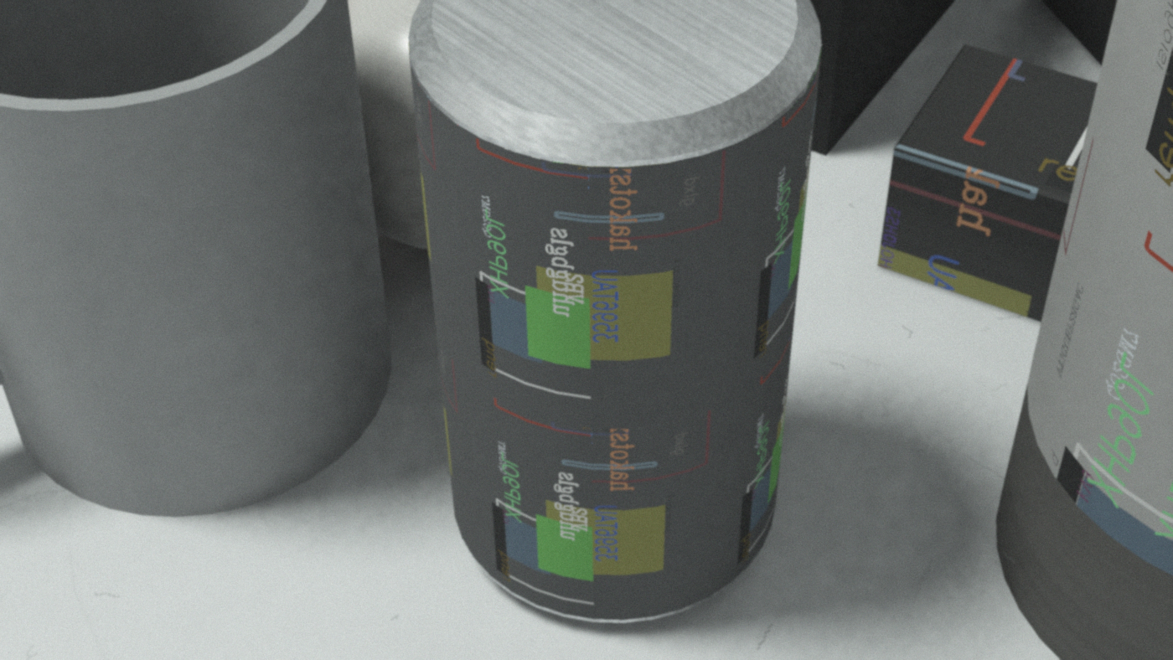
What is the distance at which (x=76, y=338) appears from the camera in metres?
0.332

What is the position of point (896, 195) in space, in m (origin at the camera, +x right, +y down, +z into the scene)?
(0.070, -0.030, 0.401)

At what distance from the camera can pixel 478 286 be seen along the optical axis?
29.2 cm

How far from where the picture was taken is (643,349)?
0.290 metres

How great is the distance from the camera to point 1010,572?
1.149 ft

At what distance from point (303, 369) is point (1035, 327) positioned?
0.166 metres

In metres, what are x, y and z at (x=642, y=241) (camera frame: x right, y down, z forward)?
(0.009, -0.014, 0.273)

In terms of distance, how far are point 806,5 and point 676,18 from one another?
2.2cm

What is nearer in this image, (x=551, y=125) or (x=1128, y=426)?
(x=551, y=125)

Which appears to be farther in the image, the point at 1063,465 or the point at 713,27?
the point at 1063,465

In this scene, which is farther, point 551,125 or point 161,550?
point 161,550

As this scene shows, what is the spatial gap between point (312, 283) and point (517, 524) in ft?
0.202

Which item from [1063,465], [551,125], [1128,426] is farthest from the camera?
[1063,465]

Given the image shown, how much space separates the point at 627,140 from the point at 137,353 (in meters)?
0.119

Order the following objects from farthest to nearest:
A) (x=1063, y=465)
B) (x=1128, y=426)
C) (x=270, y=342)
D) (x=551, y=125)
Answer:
1. (x=270, y=342)
2. (x=1063, y=465)
3. (x=1128, y=426)
4. (x=551, y=125)

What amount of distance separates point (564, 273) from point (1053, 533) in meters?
0.111

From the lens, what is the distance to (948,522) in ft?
1.195

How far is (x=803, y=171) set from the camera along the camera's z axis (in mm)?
291

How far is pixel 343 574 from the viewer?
0.356 m

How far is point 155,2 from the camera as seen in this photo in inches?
14.70

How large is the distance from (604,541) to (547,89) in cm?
9.4

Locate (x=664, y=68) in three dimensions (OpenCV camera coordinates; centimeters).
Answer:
(1.2, -4.0, 27.2)

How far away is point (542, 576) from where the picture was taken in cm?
33.7
